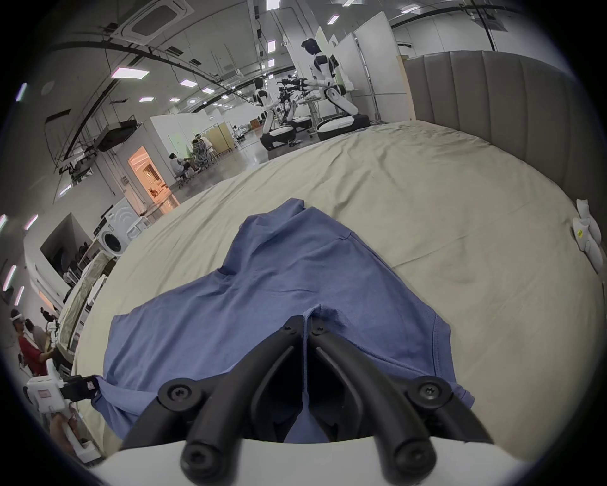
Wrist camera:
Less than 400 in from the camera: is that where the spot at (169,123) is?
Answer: yes
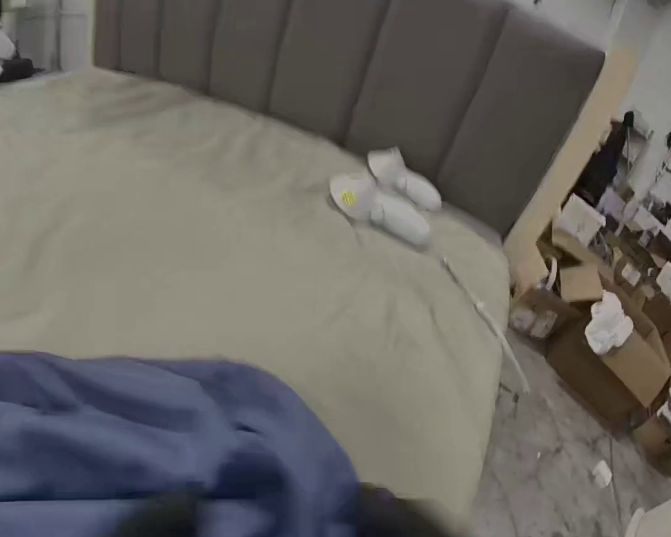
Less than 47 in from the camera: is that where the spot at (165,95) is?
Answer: yes
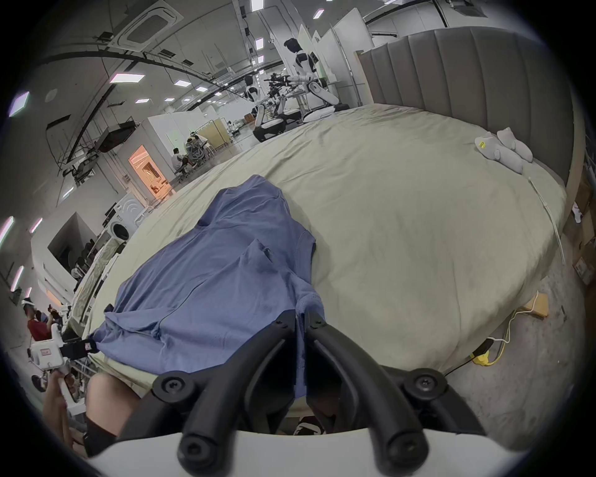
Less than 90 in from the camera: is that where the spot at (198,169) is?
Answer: no
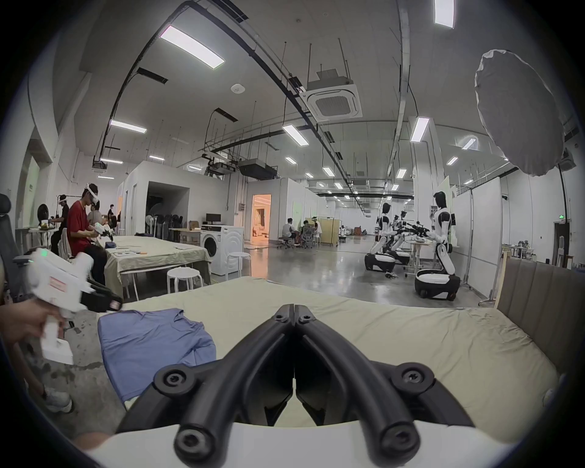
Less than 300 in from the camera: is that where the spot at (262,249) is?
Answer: yes
